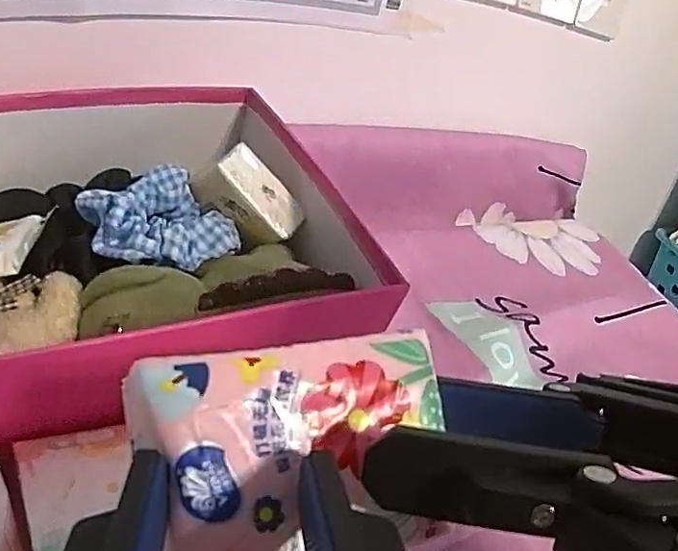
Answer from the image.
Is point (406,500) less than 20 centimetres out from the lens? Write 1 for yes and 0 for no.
1
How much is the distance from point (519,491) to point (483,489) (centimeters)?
0.7 centimetres
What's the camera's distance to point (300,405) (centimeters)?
12.7 centimetres
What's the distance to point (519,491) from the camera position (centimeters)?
10.5 centimetres
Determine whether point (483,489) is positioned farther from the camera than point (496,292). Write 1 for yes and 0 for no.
0
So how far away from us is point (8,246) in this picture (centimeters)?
23.2 centimetres
